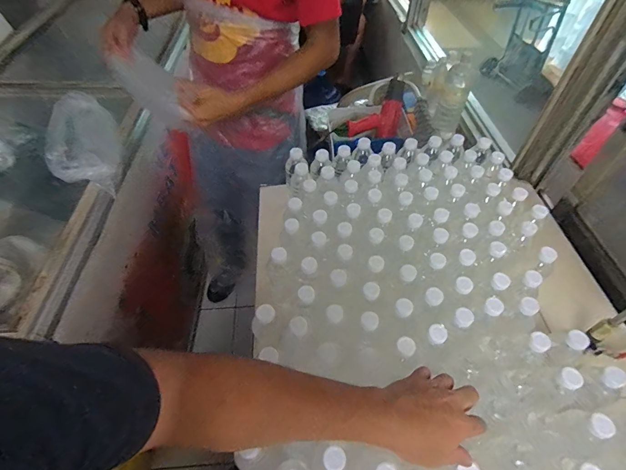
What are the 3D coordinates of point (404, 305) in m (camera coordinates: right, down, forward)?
(0.147, 0.113, 0.549)

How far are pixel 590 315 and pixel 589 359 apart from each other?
11.4 cm

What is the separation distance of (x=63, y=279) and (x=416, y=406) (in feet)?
2.18

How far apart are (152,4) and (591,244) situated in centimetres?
123.6

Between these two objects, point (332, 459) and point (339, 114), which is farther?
point (339, 114)

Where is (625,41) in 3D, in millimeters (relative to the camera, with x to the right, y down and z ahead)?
(626, -387, 686)

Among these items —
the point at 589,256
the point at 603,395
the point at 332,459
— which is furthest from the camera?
the point at 589,256

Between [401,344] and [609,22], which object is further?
[609,22]

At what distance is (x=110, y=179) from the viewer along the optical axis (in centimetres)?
82.7

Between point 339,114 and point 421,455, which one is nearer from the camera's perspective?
point 421,455

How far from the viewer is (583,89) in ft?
2.53

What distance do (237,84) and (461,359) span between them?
760mm

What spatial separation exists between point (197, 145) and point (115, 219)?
364 millimetres

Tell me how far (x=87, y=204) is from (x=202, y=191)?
47.1 centimetres

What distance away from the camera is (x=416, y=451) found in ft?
1.20

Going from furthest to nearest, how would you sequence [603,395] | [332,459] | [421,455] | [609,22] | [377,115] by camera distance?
[377,115] → [609,22] → [603,395] → [332,459] → [421,455]

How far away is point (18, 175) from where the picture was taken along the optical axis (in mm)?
833

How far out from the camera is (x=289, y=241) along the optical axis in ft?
2.10

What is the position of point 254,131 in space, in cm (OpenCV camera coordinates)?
(-15.6, -27.8, 92.0)

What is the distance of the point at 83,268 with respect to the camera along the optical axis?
69.7 centimetres

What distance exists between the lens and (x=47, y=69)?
1296 mm

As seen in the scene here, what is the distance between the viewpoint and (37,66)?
4.149 ft

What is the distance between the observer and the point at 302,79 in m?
0.80
